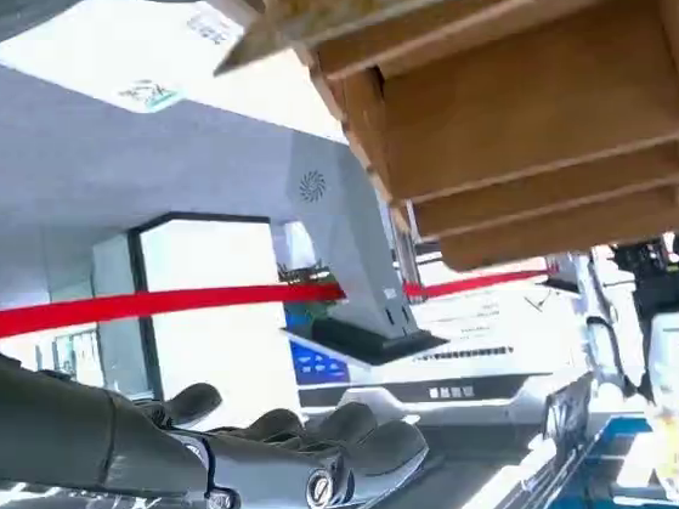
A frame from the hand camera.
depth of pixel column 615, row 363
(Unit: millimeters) Depth: 2130 millimeters.
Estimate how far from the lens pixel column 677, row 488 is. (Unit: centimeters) About 197.4 centimeters.
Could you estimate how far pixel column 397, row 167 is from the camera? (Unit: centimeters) About 21.3 centimeters.
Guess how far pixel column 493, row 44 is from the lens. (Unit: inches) Roughly 8.2 inches from the viewpoint.
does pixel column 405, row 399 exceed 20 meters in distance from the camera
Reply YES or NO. NO
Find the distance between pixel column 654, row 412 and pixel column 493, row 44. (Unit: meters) roughly 2.170 meters
